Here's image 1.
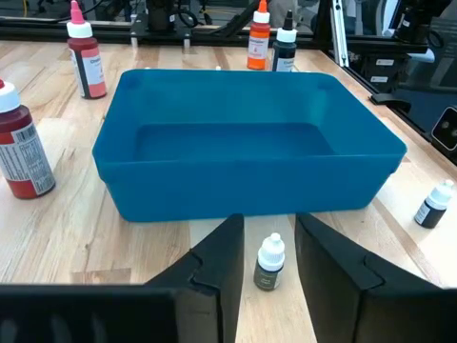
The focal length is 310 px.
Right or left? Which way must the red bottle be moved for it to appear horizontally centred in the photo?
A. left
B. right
B.
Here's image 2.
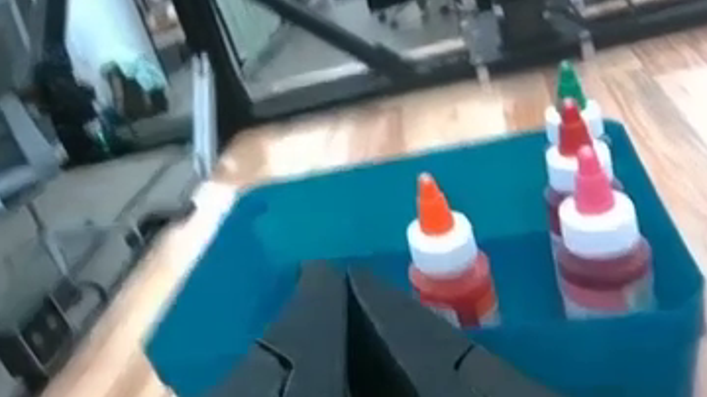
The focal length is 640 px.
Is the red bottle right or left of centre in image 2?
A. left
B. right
B.
